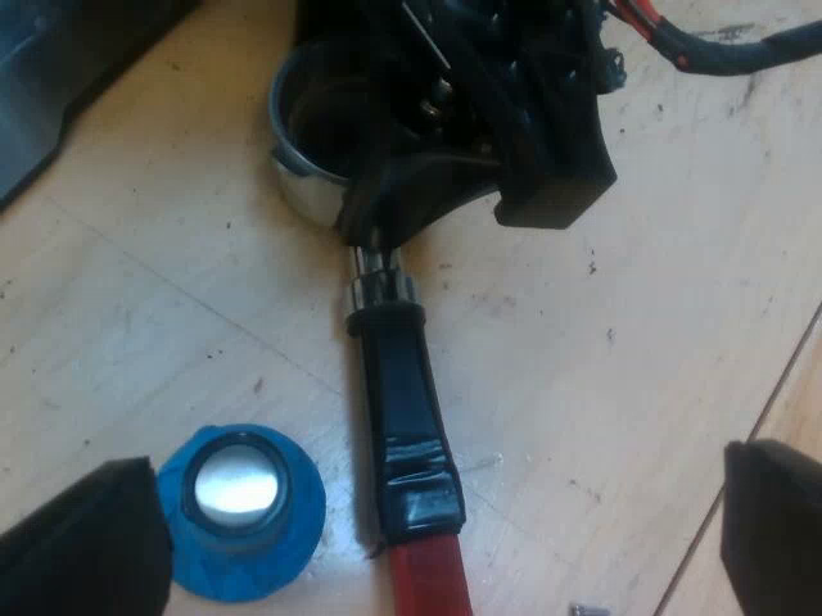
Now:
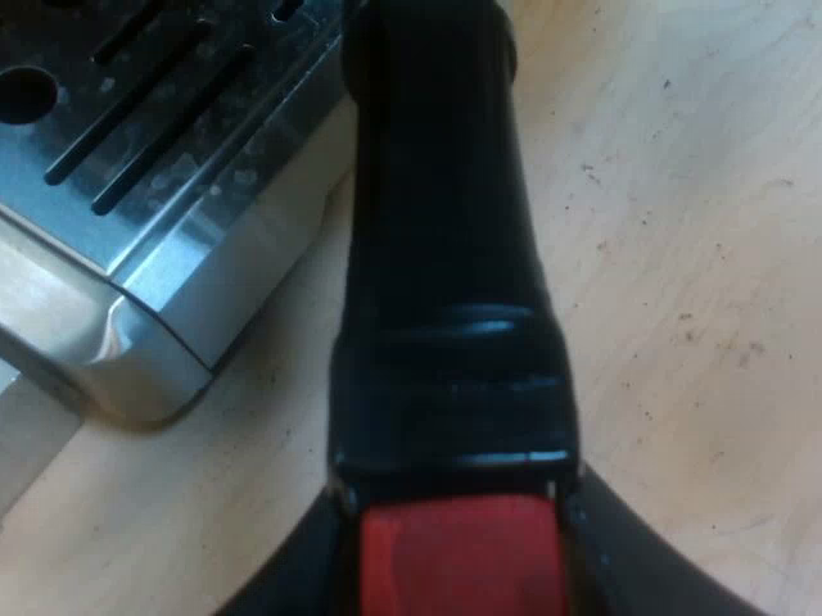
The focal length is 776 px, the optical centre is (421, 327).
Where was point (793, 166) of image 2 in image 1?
hidden
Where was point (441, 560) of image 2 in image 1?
out of view
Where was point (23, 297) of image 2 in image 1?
out of view
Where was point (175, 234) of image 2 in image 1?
out of view
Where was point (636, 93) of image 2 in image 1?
hidden
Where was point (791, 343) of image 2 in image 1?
[543, 299]
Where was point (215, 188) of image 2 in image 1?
out of view
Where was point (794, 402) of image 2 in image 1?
[536, 354]
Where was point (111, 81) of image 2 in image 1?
out of view
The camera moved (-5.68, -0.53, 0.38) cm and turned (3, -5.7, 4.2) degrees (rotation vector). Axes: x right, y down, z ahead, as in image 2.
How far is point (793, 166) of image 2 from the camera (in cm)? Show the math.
In image 1: hidden, so can't triangulate
Depth ≈ 29.8 cm
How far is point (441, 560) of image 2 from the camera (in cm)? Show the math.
In image 1: out of view, so can't triangulate
Depth ≈ 8.3 cm
